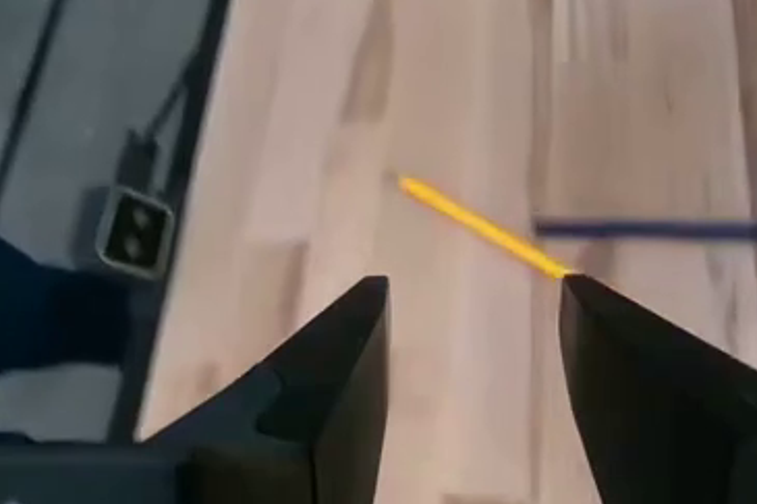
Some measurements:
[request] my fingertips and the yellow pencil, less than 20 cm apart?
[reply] No
